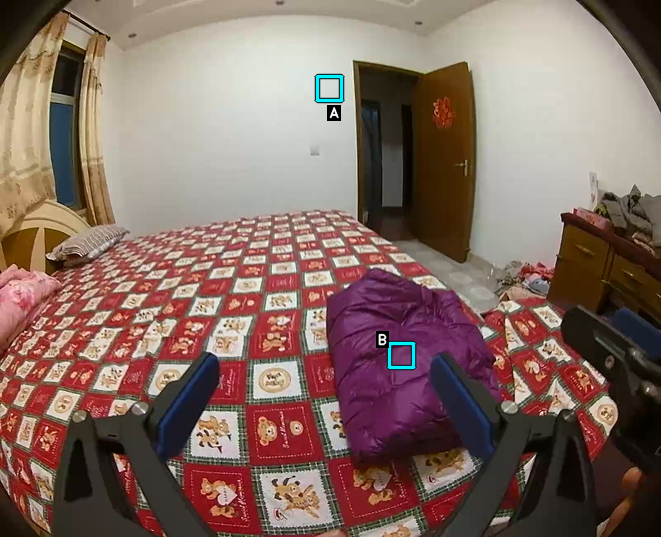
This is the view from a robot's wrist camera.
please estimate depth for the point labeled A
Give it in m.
1.88 metres
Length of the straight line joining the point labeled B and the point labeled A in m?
2.50 metres
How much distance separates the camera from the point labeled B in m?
0.29 metres
